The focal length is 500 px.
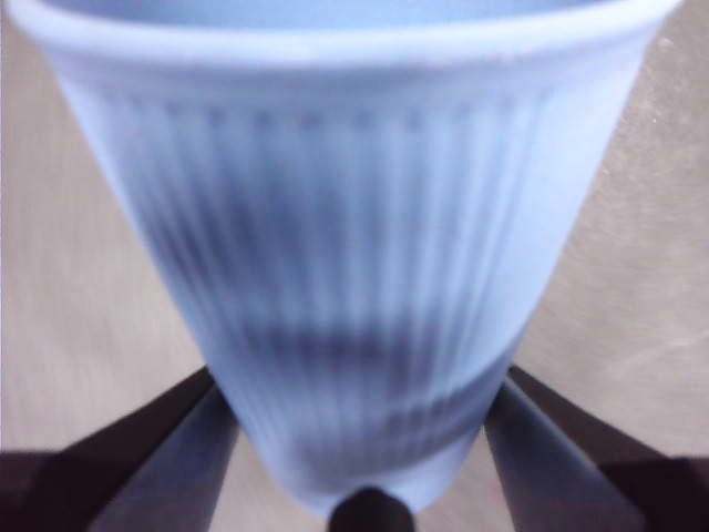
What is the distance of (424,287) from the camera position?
64 mm

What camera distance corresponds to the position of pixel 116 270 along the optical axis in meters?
0.207

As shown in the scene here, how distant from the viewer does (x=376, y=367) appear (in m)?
0.073

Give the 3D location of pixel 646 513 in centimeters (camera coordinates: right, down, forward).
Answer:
(3.9, 3.4, 6.8)

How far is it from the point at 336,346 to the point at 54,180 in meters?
0.190

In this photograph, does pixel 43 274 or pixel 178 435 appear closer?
pixel 178 435

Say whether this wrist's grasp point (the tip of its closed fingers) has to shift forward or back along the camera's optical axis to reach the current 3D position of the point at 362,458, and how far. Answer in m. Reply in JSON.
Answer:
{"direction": "back", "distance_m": 0.031}

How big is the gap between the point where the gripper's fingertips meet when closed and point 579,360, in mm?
198

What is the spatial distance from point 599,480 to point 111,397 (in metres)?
0.180

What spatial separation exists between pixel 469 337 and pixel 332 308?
0.91 inches

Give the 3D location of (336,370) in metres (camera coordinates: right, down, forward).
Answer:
(-0.004, 0.016, 0.074)

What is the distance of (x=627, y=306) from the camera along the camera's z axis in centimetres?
30.0

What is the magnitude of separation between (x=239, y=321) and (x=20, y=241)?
0.173 m

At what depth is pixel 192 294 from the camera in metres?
0.072

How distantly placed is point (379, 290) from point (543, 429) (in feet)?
0.173

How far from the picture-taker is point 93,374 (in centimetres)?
19.5

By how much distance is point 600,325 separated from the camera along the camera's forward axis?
0.289 m

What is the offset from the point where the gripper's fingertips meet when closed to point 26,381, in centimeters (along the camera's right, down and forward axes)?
(-12.7, 1.4, 6.4)

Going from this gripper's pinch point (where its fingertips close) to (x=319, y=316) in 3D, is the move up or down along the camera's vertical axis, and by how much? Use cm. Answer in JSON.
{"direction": "up", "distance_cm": 2.3}

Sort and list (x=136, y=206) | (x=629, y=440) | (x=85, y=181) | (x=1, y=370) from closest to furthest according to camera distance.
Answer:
(x=136, y=206) → (x=629, y=440) → (x=1, y=370) → (x=85, y=181)

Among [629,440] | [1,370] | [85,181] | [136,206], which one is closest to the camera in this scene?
[136,206]

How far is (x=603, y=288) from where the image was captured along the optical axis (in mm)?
296

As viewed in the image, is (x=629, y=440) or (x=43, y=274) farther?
(x=43, y=274)

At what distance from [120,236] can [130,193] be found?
16.4 cm

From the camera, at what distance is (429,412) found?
0.280 feet

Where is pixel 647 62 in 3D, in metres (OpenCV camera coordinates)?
(0.203, -0.144, 0.358)

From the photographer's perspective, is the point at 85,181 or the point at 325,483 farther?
the point at 85,181
